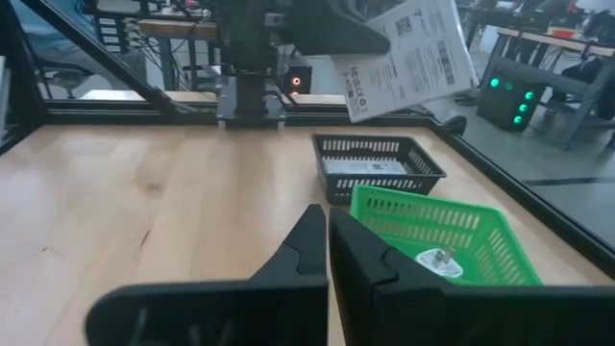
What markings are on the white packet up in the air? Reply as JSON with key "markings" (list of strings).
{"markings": ["QR-style square code", "barcode", "small dark printed text and symbols"]}
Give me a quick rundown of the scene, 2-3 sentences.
A light wooden tabletop with a dark frame around it has a black basket and a green basket on its right side. Dark gripper jaws fill the bottom of the view, and another dark arm at the top is by a raised white printed packet. Behind the table is a cluttered workspace with more benches and some lit green and red lights.
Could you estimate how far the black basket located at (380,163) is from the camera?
Roughly 17.8 in
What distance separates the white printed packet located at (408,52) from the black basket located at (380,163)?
Roughly 7.8 in
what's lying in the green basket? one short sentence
A small white plug adapter is in the green basket.
